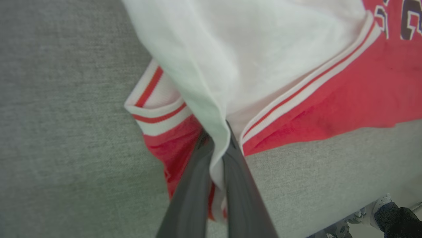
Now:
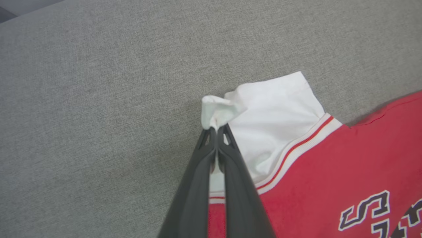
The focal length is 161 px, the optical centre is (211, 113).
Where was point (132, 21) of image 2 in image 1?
out of view
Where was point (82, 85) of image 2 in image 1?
out of view
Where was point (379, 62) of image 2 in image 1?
out of view
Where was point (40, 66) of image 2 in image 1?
out of view
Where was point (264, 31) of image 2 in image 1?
out of view
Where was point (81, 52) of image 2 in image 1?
out of view
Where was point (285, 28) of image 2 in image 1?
out of view
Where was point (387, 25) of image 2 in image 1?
out of view
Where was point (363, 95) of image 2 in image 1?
out of view
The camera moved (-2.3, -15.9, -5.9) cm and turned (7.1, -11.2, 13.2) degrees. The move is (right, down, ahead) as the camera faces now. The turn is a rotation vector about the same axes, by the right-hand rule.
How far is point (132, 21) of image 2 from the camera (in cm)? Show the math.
Match in image 1: out of view, so can't triangulate
Estimated depth ~ 15.6 cm
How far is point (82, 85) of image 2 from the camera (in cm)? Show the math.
Match in image 1: out of view, so can't triangulate
Estimated depth ~ 14.5 cm
